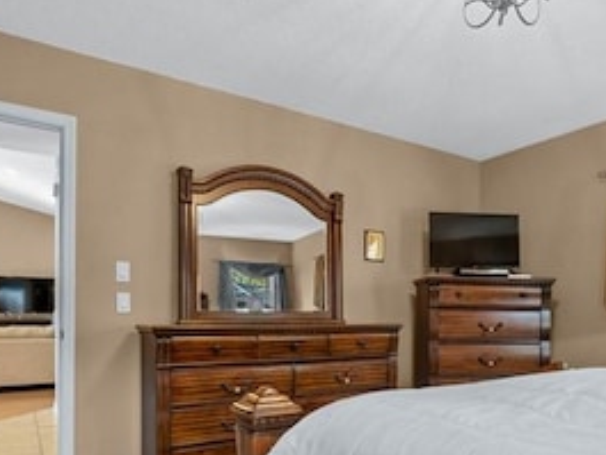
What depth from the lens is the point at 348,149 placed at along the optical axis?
4.21m

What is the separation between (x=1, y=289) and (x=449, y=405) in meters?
10.1

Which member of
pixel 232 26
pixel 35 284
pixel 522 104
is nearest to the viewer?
pixel 232 26

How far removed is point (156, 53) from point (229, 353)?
1664mm

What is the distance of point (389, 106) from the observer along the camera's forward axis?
388cm

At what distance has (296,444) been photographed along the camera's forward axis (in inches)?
54.8

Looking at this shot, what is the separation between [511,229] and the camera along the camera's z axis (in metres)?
4.16

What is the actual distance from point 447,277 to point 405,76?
4.27ft

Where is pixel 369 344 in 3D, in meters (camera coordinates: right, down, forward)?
(0.45, 0.77, 3.49)

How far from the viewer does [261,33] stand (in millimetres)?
3046

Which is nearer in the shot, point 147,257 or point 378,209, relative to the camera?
point 147,257

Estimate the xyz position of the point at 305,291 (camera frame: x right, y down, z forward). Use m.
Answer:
(0.04, 0.46, 3.81)

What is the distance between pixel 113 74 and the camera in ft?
11.4

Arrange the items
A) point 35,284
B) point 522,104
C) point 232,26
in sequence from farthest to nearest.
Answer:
point 35,284
point 522,104
point 232,26

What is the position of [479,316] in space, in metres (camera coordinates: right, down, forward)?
(1.24, 0.63, 3.69)

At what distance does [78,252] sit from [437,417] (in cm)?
252

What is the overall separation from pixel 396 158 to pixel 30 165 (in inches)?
187

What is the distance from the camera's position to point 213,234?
3.57m

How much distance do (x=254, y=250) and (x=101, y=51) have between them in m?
1.35

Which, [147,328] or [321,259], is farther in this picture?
[321,259]

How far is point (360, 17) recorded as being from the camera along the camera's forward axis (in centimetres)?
285

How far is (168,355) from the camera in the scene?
291 cm

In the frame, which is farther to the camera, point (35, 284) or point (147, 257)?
point (35, 284)
